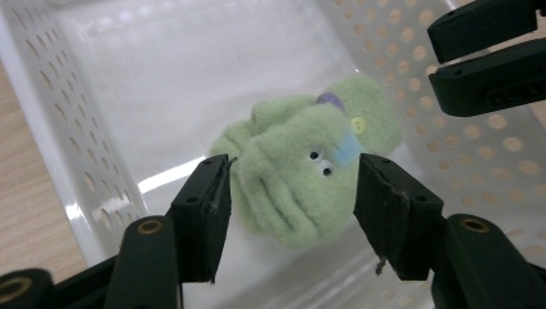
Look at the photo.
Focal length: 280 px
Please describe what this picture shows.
A fuzzy, light-green fabric item with small decorative details lies in a white plastic basket with perforated sides, with black gripper parts at the edges of the view.

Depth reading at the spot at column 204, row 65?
20.4 centimetres

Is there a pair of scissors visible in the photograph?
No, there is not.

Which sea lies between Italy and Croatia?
The Adriatic Sea lies between Italy and Croatia.

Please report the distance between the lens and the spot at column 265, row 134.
14.5 centimetres

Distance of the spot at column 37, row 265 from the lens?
15.0 centimetres

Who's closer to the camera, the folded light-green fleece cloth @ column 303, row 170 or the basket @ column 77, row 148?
the basket

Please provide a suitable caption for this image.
A soft green fabric item rests in a white basket beneath a black gripper.

